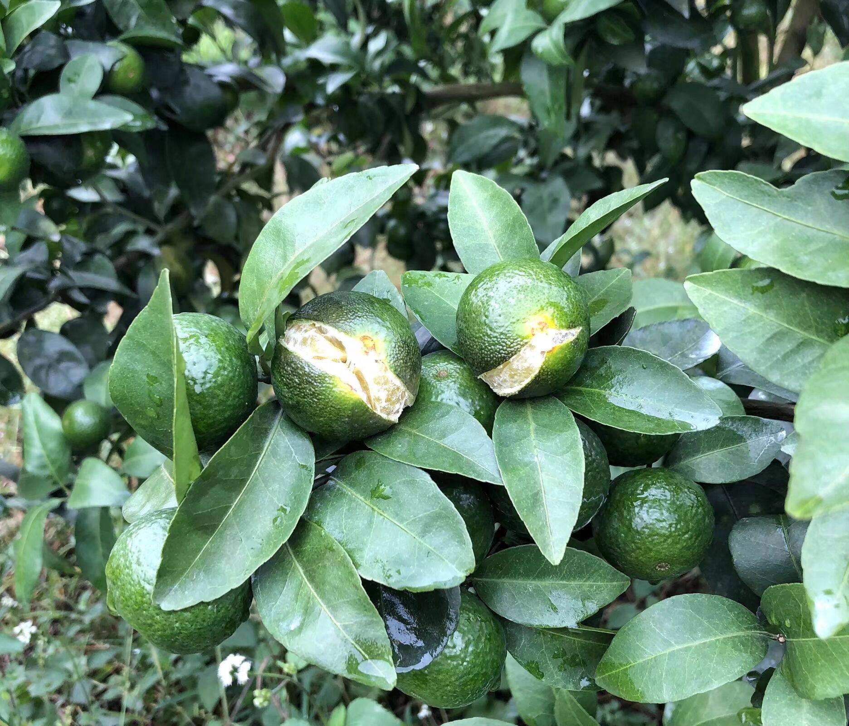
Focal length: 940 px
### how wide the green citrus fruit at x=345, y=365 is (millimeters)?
51 mm

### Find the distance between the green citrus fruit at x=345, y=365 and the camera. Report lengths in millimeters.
318 mm

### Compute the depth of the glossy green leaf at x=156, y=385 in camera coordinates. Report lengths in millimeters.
313 mm

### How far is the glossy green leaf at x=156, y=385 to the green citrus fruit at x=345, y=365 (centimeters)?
6.3 cm

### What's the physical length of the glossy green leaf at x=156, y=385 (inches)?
3.0 in

